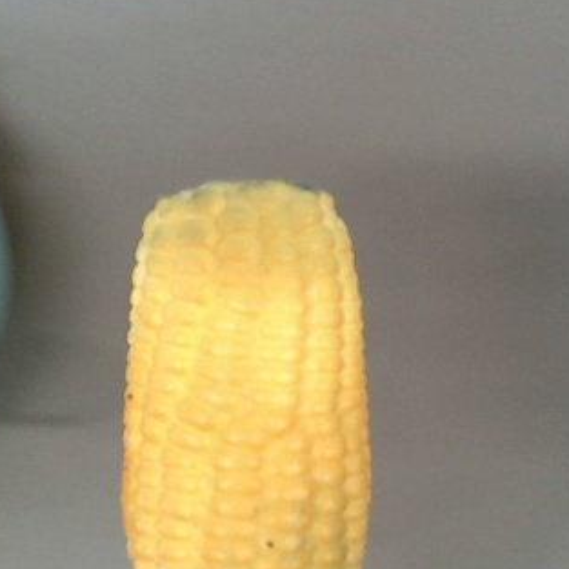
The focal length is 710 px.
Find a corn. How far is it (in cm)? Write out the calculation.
Pixel: (246, 468)
Edges: (124, 470), (369, 470)
Size in the image = 369 - 124 = 245 px
Actual size: about 4.2 cm
Depth = focal length * actual size / size in the image = 710 * 4.2 / 245 = 12.2 cm
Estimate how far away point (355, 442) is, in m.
0.120
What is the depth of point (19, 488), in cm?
50.8
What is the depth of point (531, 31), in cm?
39.0
